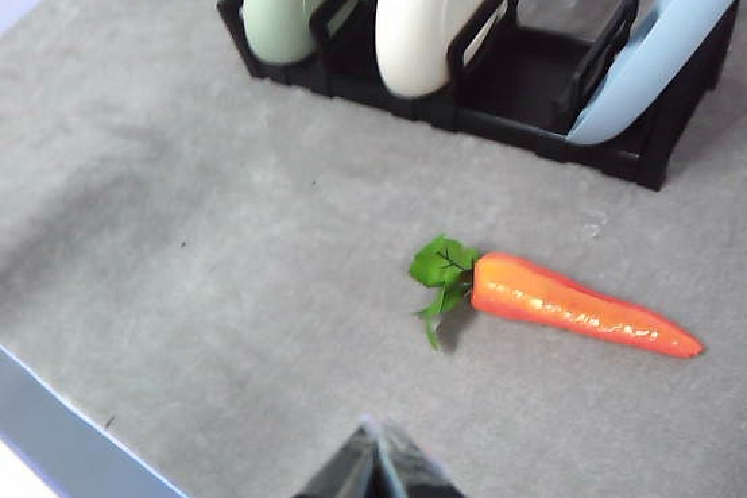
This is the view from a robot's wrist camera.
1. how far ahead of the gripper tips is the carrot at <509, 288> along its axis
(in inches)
The carrot at <509, 288> is 9.8 in ahead.
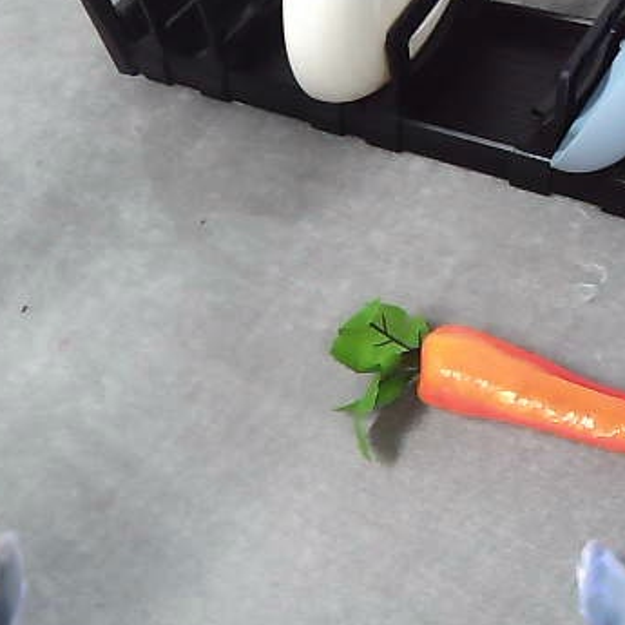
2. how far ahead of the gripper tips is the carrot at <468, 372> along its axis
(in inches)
The carrot at <468, 372> is 9.3 in ahead.
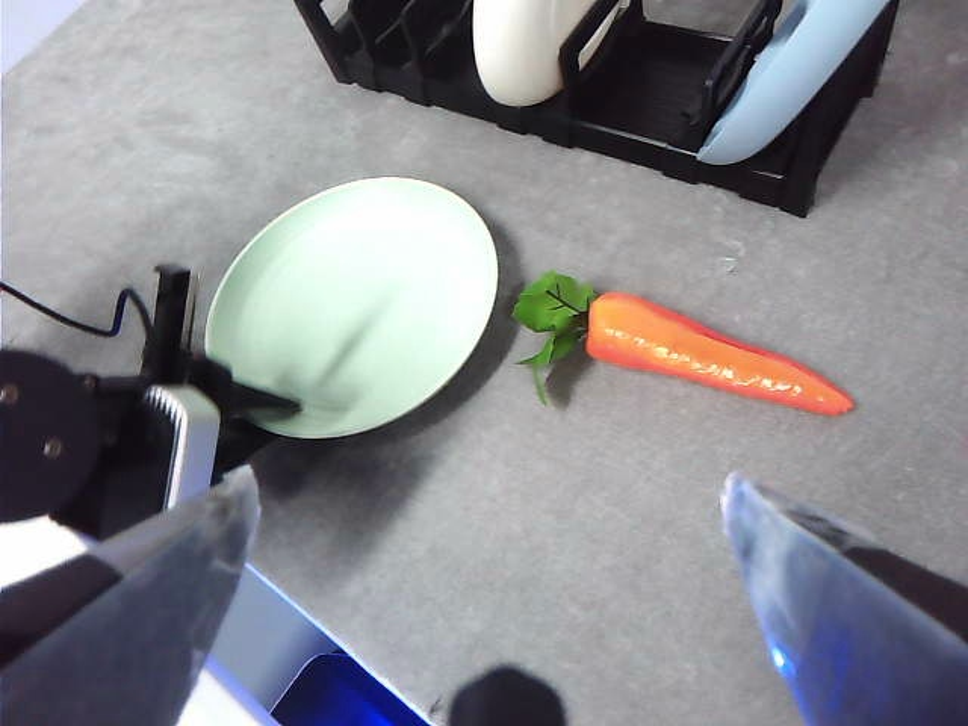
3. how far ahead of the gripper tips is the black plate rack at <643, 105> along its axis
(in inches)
The black plate rack at <643, 105> is 15.6 in ahead.
